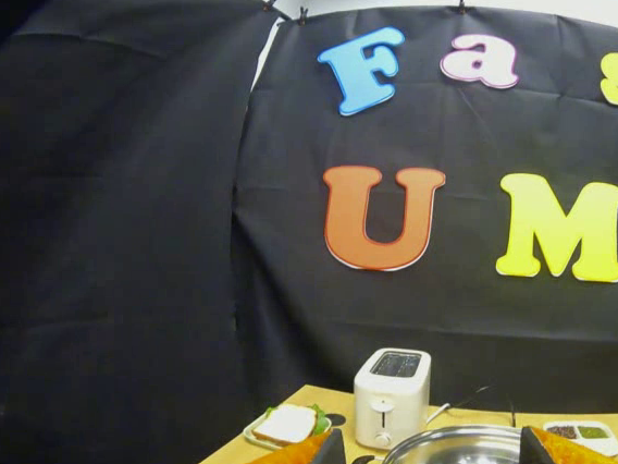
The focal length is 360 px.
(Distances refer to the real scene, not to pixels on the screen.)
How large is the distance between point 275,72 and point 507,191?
0.857 m

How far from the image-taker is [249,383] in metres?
0.963

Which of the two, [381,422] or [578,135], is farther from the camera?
[578,135]

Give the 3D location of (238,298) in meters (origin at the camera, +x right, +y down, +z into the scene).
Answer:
(-0.213, 0.207, 0.992)

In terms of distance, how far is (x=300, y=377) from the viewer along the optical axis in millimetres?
941

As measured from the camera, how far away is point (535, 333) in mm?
679

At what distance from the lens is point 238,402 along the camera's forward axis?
0.916 m

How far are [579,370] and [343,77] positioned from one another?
1.162m

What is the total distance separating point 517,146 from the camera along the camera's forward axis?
29.36 inches

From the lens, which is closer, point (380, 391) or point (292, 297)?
point (380, 391)

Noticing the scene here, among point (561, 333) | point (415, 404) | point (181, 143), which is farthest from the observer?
point (181, 143)

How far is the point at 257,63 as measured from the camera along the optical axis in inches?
40.63

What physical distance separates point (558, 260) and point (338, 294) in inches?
22.69

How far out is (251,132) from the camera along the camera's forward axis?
105.6cm

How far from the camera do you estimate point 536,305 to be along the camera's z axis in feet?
2.258

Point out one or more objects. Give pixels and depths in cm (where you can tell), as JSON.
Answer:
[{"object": "white toaster", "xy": [391, 394], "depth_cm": 50.5}, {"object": "divided dish", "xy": [581, 432]}, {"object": "sandwich", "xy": [287, 424], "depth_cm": 58.5}]

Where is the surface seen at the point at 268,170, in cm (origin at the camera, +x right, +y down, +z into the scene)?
(-12.9, -20.3, 101.6)

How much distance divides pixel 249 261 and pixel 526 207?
2.494 feet
